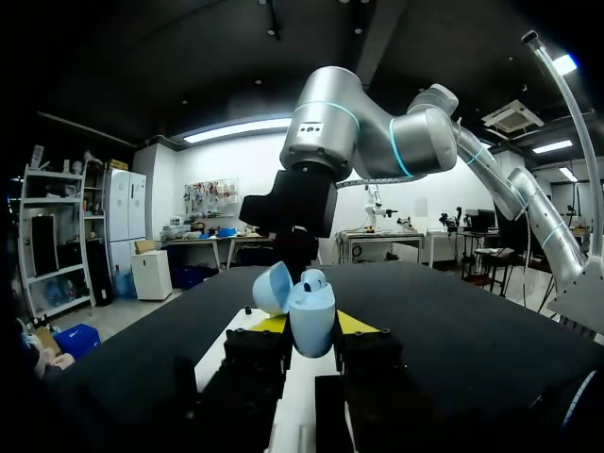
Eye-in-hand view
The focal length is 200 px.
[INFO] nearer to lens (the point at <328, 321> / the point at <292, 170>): point at <328, 321>
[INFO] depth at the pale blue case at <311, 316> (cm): 10
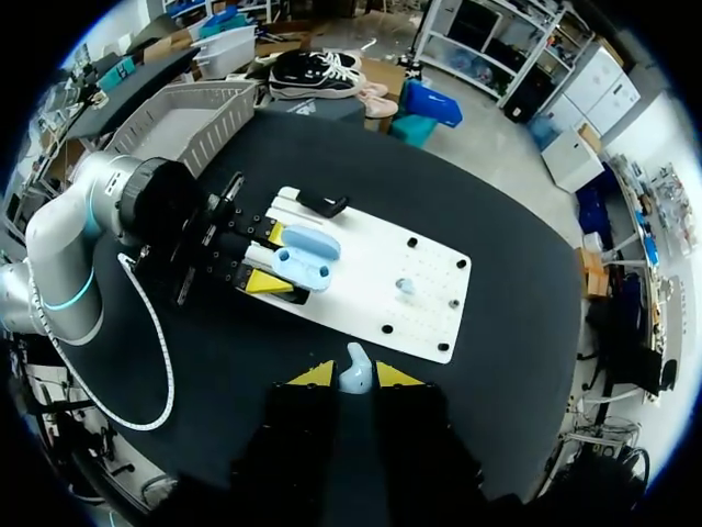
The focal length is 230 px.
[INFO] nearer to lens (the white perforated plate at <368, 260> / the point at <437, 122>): white perforated plate at <368, 260>
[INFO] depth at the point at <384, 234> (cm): 31
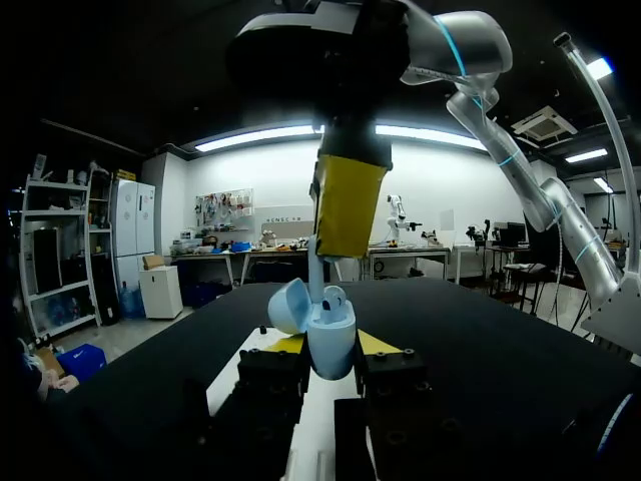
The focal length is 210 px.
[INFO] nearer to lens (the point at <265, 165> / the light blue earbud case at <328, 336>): light blue earbud case at <328, 336>
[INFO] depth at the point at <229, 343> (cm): 27
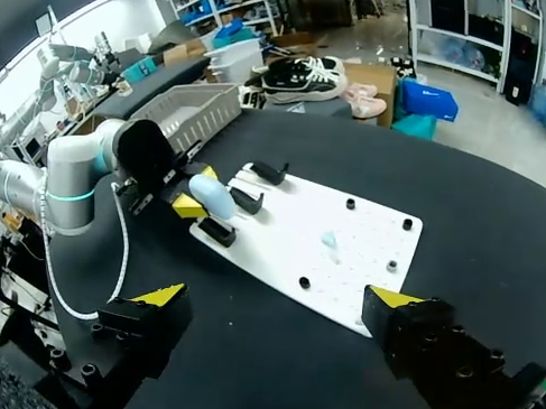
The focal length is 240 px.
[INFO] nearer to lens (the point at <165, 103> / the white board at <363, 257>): white board at <363, 257>
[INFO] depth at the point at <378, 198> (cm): 31
